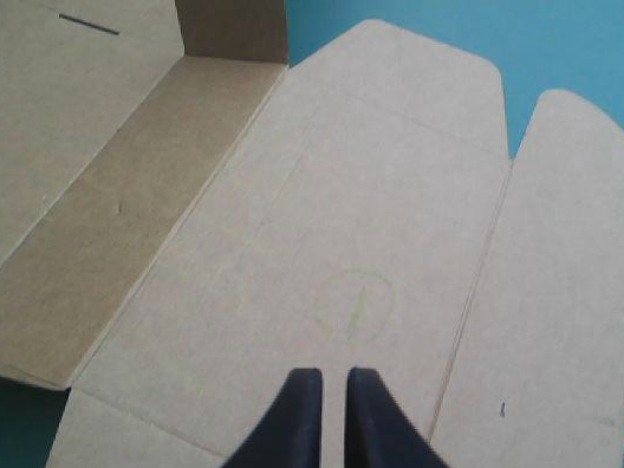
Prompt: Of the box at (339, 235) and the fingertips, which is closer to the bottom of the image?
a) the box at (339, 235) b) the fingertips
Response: b

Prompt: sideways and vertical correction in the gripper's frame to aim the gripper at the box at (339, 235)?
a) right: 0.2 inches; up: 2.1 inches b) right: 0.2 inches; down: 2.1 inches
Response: b

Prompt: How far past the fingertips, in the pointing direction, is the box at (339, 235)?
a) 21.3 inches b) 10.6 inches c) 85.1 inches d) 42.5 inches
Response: b

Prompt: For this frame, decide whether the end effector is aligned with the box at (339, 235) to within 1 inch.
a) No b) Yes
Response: a

